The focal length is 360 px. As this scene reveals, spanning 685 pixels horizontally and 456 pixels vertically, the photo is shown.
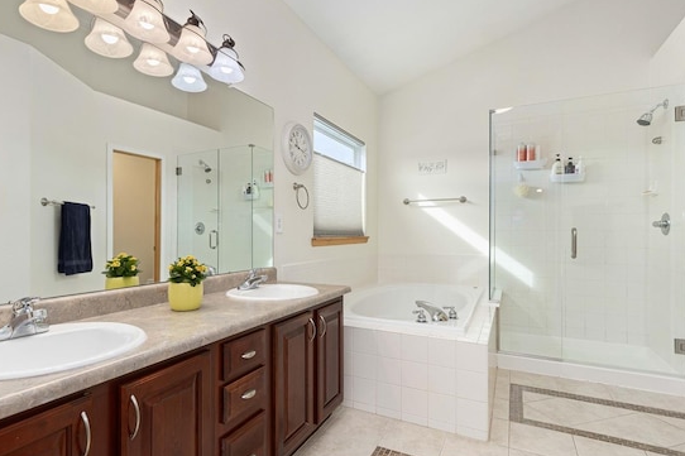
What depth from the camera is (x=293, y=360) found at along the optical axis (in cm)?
163

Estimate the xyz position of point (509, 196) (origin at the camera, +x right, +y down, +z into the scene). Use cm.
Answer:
(152, -29, 335)

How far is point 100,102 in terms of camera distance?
1.36 metres

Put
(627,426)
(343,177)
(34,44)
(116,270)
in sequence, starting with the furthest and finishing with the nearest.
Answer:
(343,177) → (627,426) → (116,270) → (34,44)

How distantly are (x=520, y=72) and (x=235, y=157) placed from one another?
2996 mm

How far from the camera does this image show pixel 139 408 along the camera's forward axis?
36.4 inches

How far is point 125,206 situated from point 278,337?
840 mm

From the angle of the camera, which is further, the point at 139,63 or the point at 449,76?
the point at 449,76

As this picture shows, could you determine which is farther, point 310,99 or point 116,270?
point 310,99

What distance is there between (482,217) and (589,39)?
182 cm

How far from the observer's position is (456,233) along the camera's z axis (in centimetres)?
375

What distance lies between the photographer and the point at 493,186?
3.40 m

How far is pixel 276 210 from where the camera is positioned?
93.0 inches

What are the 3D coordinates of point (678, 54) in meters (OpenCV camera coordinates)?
(2.44, -1.26, 2.74)

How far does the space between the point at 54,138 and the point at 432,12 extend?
2780 mm

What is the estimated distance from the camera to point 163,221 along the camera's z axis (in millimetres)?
1600

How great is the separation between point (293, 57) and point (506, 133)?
2.06 m

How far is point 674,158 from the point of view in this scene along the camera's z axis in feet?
8.97

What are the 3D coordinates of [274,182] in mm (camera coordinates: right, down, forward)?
(-454, -302, 2358)

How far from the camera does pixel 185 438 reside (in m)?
1.06

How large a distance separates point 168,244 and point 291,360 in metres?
0.78

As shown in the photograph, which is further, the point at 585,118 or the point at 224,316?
the point at 585,118

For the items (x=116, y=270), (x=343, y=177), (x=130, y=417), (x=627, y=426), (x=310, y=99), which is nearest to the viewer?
(x=130, y=417)
